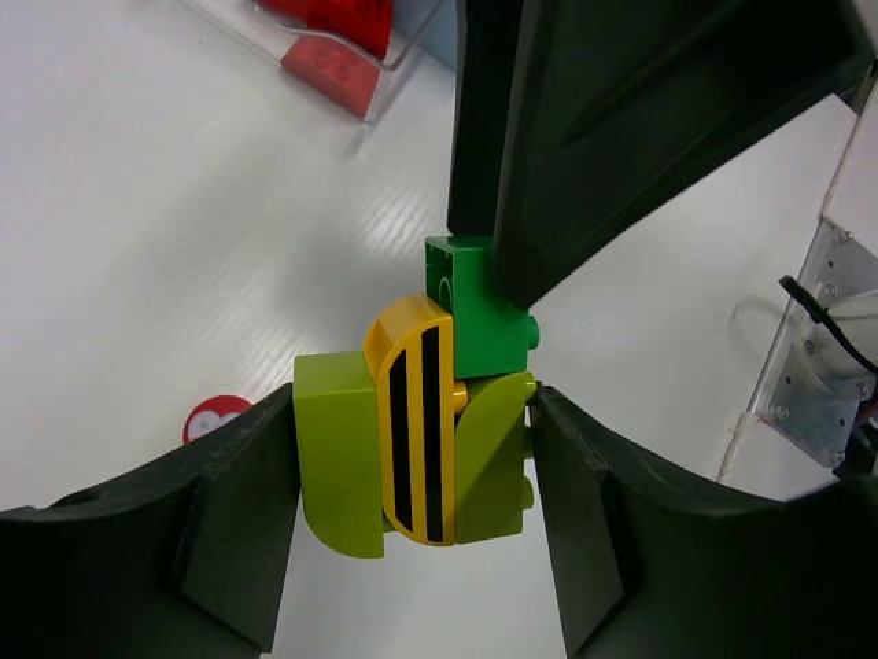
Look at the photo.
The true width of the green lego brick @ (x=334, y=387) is two centimetres.
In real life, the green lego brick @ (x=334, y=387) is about five centimetres long.
